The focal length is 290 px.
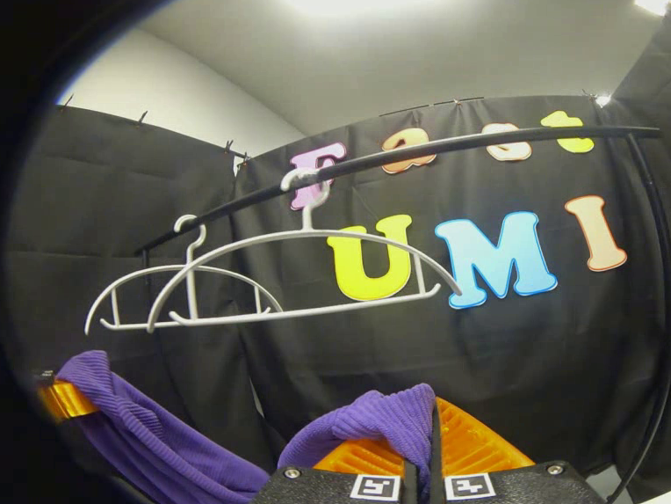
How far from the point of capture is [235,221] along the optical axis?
50.89 inches

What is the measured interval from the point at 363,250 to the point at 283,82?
2.175m

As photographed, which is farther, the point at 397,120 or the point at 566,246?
the point at 397,120

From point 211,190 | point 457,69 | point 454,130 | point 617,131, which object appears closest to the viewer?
point 617,131

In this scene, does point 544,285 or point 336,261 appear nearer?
point 544,285

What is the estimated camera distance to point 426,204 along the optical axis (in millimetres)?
920

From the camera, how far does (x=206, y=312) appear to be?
105.5 centimetres

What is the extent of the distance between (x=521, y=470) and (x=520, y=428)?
32.86 inches

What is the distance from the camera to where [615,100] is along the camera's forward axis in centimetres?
51.9

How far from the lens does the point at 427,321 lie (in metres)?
0.750

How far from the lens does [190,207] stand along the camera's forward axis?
1.165 m

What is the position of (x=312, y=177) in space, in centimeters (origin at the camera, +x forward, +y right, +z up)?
(33.5, -3.3, 10.2)

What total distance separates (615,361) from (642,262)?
1.265 ft

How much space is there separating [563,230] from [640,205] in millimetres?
332

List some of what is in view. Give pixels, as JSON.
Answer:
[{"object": "hangers", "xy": [298, 273]}]

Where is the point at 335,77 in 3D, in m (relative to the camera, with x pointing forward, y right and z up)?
(2.058, -0.144, 1.723)

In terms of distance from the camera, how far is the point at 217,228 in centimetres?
123.8

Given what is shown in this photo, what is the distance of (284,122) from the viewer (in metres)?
2.783
